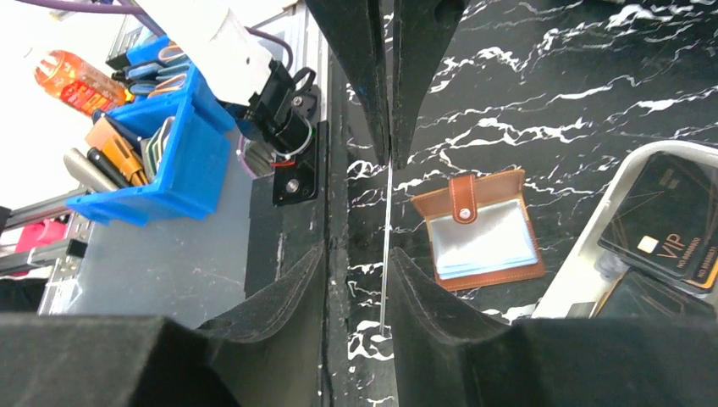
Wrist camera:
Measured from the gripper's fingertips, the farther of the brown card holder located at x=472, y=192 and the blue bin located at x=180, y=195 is the blue bin.
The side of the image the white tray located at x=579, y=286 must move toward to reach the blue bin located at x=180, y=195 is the left.
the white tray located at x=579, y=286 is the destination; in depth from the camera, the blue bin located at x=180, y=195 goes closer
